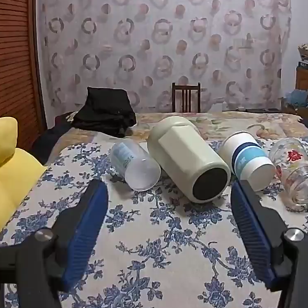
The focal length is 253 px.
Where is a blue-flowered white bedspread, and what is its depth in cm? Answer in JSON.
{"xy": [172, 258], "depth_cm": 24.3}
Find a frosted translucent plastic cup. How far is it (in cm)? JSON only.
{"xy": [133, 165], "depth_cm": 35.6}
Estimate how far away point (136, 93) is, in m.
2.212
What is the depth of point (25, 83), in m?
1.108
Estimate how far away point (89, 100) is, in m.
1.392
